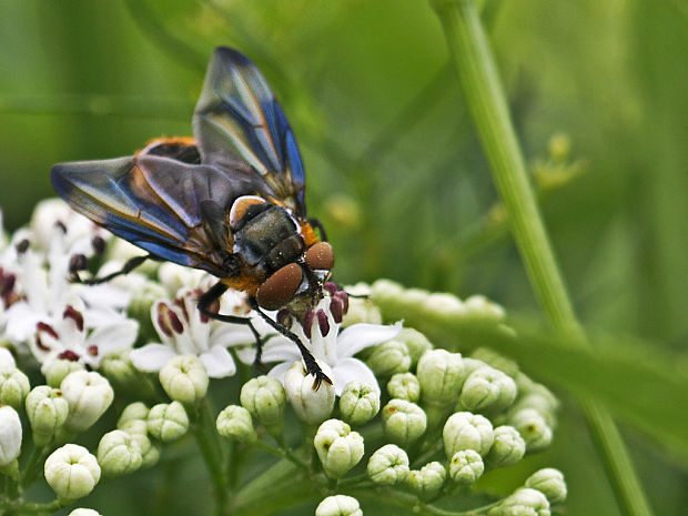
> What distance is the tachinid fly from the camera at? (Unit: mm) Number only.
53
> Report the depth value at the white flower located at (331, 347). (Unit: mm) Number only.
52
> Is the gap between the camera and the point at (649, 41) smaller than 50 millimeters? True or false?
False.
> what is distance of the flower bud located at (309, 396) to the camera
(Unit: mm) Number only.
50
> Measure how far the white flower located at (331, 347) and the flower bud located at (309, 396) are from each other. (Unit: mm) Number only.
3
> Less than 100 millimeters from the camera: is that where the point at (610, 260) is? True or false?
True.
